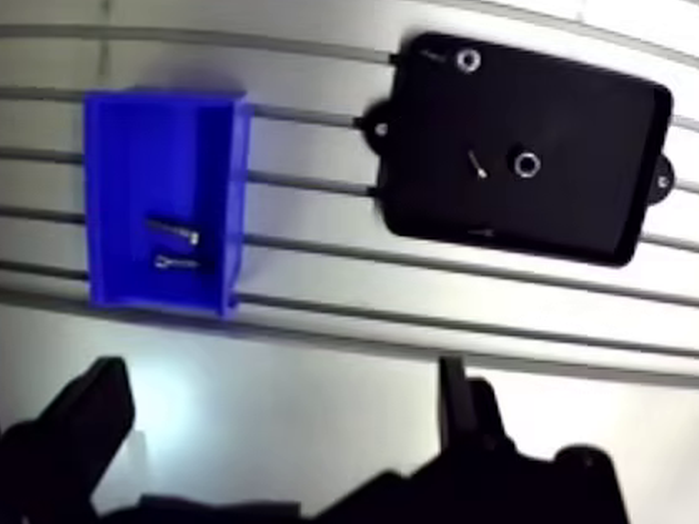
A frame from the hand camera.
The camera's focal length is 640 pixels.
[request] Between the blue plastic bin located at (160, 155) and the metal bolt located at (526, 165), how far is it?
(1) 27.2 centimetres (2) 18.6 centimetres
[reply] 1
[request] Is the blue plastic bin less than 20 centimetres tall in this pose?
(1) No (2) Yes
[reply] 2
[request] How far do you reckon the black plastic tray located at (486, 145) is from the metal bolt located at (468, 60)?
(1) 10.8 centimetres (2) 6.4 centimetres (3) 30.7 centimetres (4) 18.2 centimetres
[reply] 2
